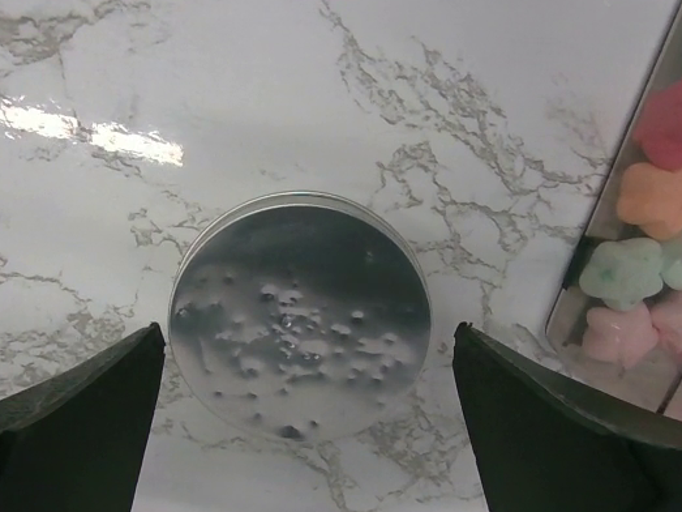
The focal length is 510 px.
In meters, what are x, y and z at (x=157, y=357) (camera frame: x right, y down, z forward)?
(-0.053, 0.029, 0.142)

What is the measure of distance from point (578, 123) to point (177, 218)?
127 mm

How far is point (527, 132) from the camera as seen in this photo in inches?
6.24

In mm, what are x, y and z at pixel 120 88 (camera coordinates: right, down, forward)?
(-65, -49, 147)

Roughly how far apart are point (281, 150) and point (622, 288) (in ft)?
0.363

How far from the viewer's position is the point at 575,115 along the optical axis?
158mm

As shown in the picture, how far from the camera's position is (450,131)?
15.7 cm

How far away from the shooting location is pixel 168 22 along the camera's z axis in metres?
0.143

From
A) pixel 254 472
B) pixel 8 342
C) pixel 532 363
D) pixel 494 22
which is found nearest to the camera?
pixel 532 363

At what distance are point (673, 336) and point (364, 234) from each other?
0.110 meters

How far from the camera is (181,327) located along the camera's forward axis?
142mm

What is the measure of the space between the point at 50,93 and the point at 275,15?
0.230ft

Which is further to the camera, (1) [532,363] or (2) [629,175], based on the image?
(2) [629,175]

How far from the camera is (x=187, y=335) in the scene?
14.3 centimetres

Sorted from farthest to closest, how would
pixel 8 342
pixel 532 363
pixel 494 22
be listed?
pixel 8 342 > pixel 494 22 > pixel 532 363

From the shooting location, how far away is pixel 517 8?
148 millimetres

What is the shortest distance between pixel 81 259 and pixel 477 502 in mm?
174

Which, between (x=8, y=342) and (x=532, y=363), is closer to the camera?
(x=532, y=363)

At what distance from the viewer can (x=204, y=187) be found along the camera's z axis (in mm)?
157

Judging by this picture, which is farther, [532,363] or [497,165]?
[497,165]

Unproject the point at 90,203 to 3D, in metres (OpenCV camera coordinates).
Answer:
(-0.079, -0.017, 0.156)

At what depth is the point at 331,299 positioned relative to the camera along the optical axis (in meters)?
0.137

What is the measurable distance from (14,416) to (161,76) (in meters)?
0.102
